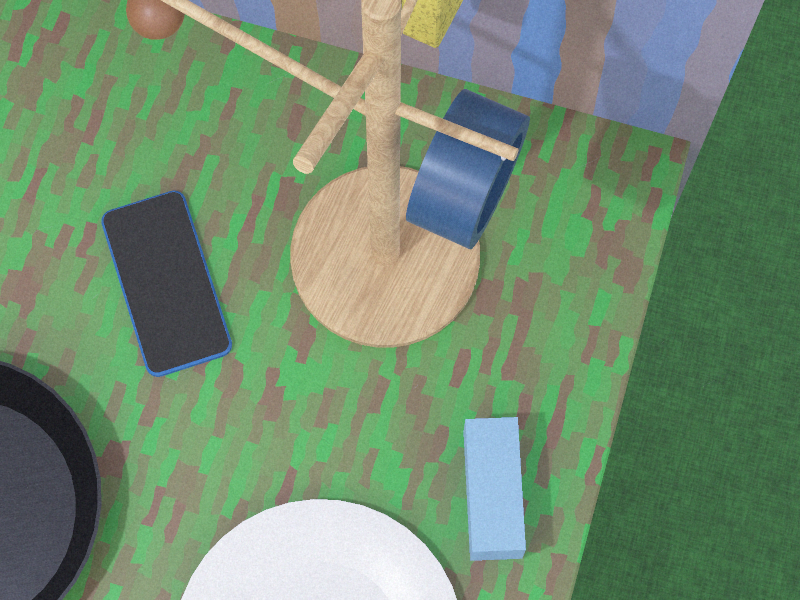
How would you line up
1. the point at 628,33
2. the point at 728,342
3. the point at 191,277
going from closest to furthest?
the point at 628,33
the point at 191,277
the point at 728,342

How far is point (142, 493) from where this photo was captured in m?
1.461

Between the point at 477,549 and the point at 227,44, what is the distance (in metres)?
0.496

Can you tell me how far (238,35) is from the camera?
121.2 cm

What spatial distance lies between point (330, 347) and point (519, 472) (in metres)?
0.194

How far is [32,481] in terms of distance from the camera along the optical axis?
1.459m

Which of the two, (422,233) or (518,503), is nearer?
(518,503)

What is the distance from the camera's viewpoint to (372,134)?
1238 millimetres

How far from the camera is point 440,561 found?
1.445 meters

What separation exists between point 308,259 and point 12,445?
0.931ft

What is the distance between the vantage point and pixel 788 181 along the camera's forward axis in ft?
8.120

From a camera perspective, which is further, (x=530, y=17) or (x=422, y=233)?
(x=422, y=233)

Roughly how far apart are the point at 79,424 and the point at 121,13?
0.381 m

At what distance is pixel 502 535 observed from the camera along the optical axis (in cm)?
140.8

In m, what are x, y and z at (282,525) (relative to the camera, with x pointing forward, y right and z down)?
(1.441, -0.093, 0.179)

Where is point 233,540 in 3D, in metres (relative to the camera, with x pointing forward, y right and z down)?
(1.436, -0.132, 0.190)

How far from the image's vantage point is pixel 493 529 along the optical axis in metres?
1.409

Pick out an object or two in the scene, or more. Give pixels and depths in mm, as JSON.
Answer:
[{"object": "block", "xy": [494, 489], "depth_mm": 1419}]
